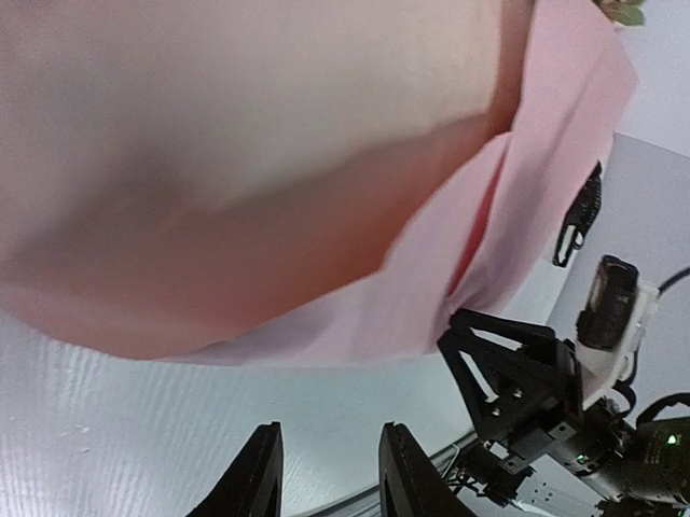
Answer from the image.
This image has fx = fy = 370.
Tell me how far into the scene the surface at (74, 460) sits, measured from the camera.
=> 100 millimeters
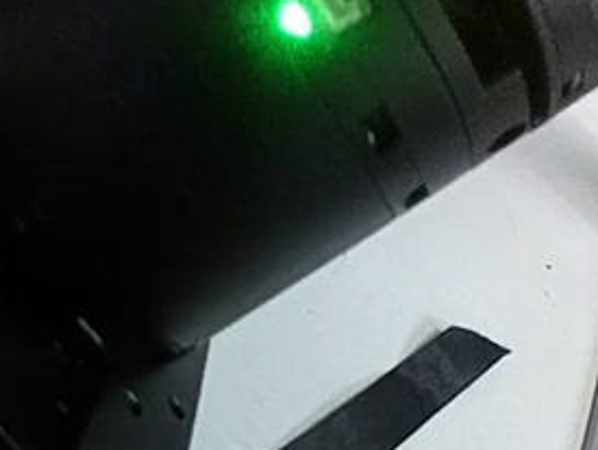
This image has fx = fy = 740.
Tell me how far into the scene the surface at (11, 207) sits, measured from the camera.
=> 70 millimeters
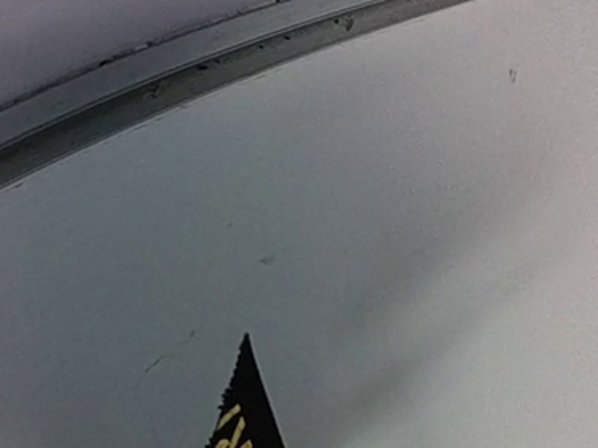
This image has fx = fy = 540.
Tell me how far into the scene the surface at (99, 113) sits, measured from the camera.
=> 140 millimeters
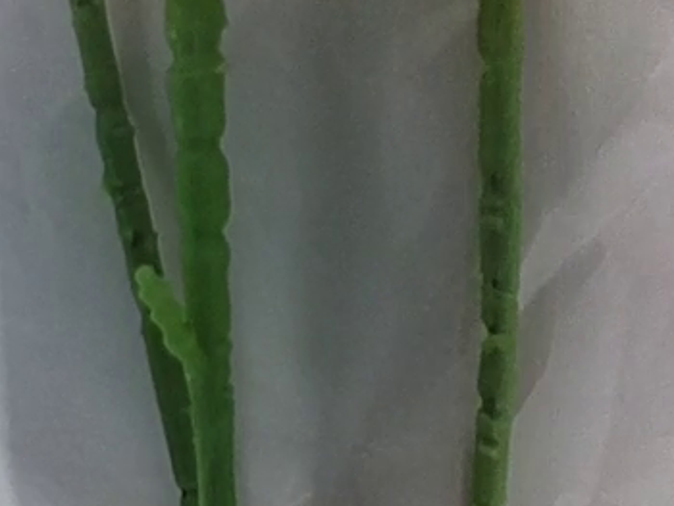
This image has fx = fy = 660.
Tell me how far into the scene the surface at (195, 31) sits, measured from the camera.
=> 82 millimeters
